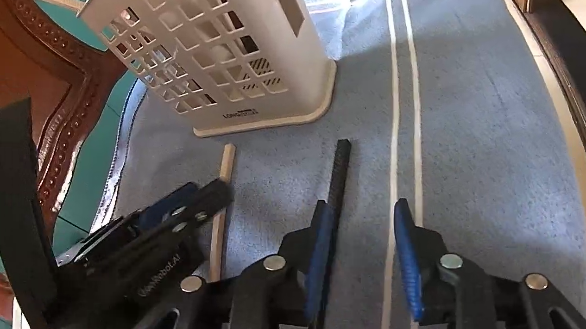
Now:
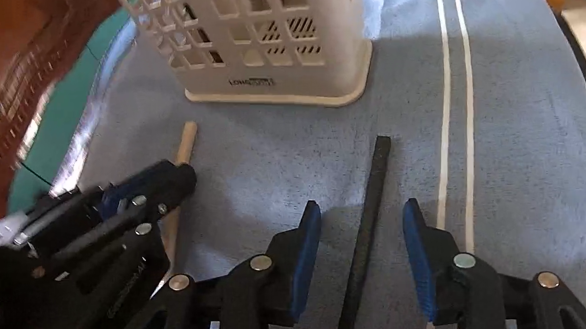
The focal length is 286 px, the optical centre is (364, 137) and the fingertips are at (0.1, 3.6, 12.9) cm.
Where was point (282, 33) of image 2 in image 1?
[249, 72]
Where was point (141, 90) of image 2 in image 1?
[157, 134]
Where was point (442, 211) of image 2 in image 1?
[394, 194]
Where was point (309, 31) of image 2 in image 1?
[268, 67]
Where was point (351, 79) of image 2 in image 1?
[315, 97]
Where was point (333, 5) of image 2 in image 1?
[278, 46]
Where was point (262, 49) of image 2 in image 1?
[239, 87]
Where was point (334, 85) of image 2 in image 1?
[301, 105]
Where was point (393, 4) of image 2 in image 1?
[352, 24]
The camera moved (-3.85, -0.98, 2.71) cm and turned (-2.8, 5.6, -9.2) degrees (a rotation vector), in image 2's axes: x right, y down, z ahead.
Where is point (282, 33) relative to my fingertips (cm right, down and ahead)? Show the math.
Match in image 1: (249, 72)
Lens distortion: too large to triangulate
Depth by eye ≈ 12.1 cm
Right of the camera ≈ -3.8 cm
Down from the camera ≈ -4.8 cm
From the fingertips = (right, down, depth) - fingertips = (-3.8, -4.8, 12.1) - (0.1, 3.6, 12.9) = (-3.9, -8.4, -0.8) cm
Between the fingers? no
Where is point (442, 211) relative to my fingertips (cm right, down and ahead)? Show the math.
Match in image 1: (394, 194)
Lens distortion: small
Corrected for the turn = (394, 194) rotated by (2.8, -5.6, 9.2) degrees = (358, 181)
Shift in x = 358 - 442 = -84 px
Pixels from centre = 358 - 364 = -6 px
Depth = (focal length * move right - pixels from centre * move ahead) / shift = (286 * (-3.85) - (-6) * 2.71) / (-84) = (-1101.1 - (-16.26)) / (-84) = -1084.84 / (-84) = 12.9 cm
Right of the camera ≈ 3.7 cm
Down from the camera ≈ 3.5 cm
From the fingertips = (right, down, depth) - fingertips = (3.7, 3.5, 12.9) - (0.1, 3.6, 12.9) = (3.6, -0.1, 0.0) cm
Between the fingers? maybe
